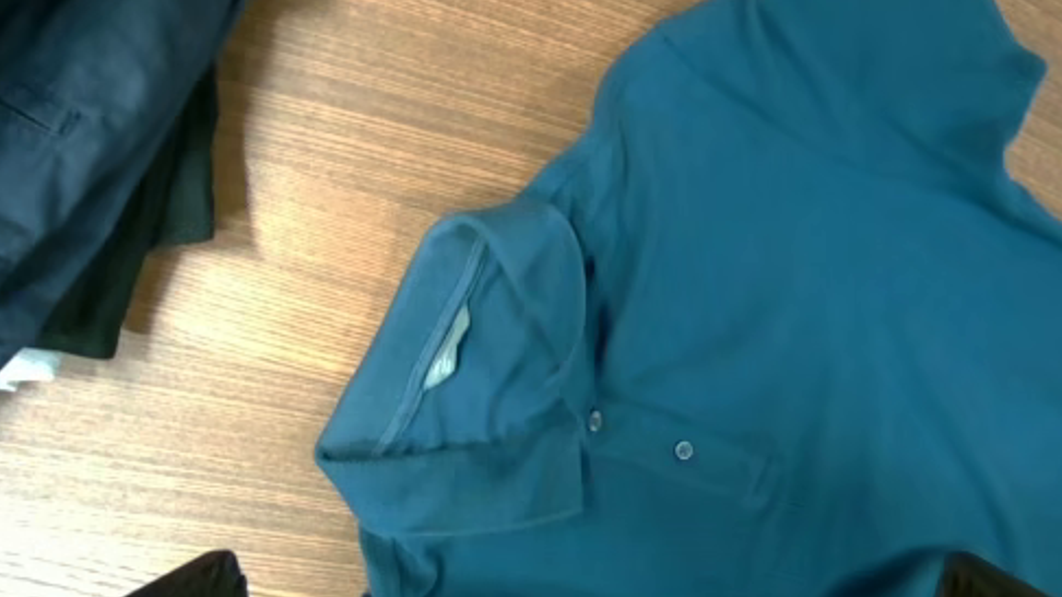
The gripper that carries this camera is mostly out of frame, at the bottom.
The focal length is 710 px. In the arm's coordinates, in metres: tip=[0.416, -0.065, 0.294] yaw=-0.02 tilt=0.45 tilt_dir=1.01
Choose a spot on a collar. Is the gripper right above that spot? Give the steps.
Collar: at (422, 486)
Spot straight below the gripper: (460, 359)
Offset right in the picture ≈ -0.021 m
Offset up in the picture ≈ -0.068 m
Picture right, in the arm's axes = (cos(yaw), sin(yaw)) = (cos(-0.02), sin(-0.02)) = (1.000, -0.020)
Picture up, in the arm's axes = (-sin(yaw), cos(yaw)) = (0.020, 1.000)
Move = offset right · picture right + offset up · picture up = -0.021 · (1.000, -0.020) + (-0.068) · (0.020, 1.000) = (-0.022, -0.068) m
Goal = tip + move = (0.416, -0.065) + (-0.022, -0.068) = (0.394, -0.133) m
Length of the move = √((-0.022)² + (-0.068)²) = 0.071 m
Lined up (within 0.02 m)? 0.071 ≥ 0.02, so no
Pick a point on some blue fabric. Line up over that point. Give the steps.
Blue fabric: at (897, 385)
Spot straight below the gripper: (460, 359)
Offset right in the picture ≈ 0.279 m
Offset up in the picture ≈ -0.023 m
Picture right, in the arm's axes = (cos(yaw), sin(yaw)) = (cos(-0.02), sin(-0.02)) = (1.000, -0.020)
Picture up, in the arm's axes = (-sin(yaw), cos(yaw)) = (0.020, 1.000)
Move = offset right · picture right + offset up · picture up = 0.279 · (1.000, -0.020) + (-0.023) · (0.020, 1.000) = (0.279, -0.029) m
Goal = tip + move = (0.416, -0.065) + (0.279, -0.029) = (0.695, -0.094) m
Length of the move = √(0.279² + (-0.029)²) = 0.281 m
Lined up before moving (within 0.02 m)? 0.281 ≥ 0.02, so no
